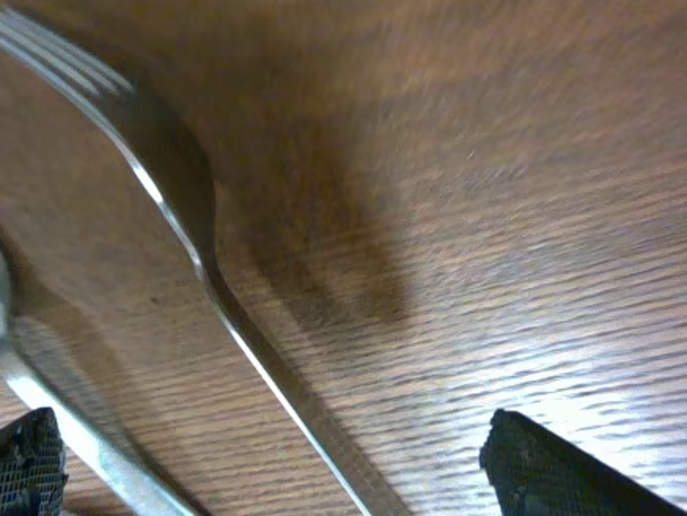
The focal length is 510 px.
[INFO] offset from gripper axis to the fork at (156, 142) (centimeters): 2.7 to the left; 4.4 up
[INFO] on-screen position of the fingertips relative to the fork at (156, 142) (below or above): below
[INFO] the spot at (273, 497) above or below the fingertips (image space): below
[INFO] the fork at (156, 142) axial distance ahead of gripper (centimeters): 4.7
